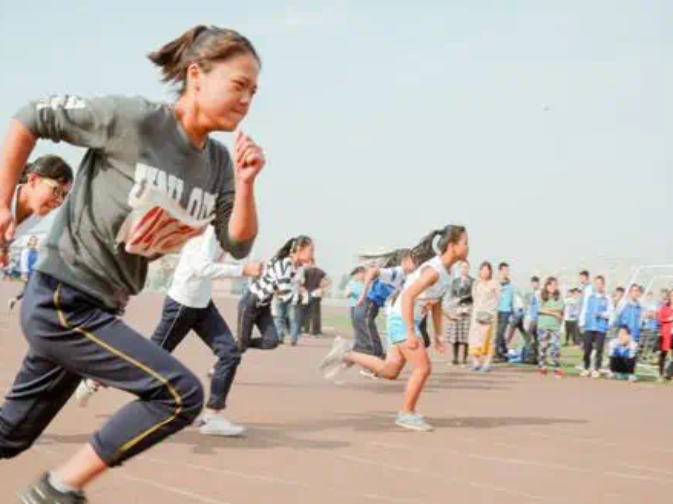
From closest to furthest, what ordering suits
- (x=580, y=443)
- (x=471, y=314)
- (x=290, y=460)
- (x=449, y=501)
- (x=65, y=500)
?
(x=65, y=500), (x=449, y=501), (x=290, y=460), (x=580, y=443), (x=471, y=314)

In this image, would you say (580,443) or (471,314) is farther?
(471,314)

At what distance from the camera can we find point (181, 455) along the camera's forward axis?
5059mm

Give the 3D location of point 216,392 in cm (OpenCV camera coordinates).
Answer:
(-106, 125, 628)

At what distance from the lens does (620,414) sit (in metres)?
9.51

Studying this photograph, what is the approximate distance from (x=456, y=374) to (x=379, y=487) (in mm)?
9467

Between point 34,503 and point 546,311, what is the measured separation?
15119 mm

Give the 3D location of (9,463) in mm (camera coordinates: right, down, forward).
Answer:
(-2065, 1337, 4411)

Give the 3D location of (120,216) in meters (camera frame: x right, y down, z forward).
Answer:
(-0.84, -0.14, 2.74)

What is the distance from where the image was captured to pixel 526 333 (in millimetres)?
17587

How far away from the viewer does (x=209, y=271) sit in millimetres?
6181

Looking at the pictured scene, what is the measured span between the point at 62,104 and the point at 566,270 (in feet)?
97.7

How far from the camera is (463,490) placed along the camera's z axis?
4.69 meters

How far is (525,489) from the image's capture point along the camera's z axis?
192 inches

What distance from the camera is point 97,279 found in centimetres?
275

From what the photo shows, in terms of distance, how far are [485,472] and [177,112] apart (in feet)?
12.1

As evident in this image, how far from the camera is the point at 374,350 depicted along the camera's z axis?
10852mm

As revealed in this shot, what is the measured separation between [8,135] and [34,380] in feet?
3.15

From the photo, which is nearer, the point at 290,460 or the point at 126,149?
the point at 126,149

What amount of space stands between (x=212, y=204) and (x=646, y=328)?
20107 millimetres

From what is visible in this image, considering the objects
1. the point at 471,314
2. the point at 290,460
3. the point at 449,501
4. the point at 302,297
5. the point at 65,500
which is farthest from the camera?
the point at 302,297

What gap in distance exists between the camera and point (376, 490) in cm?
448

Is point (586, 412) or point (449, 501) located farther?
point (586, 412)
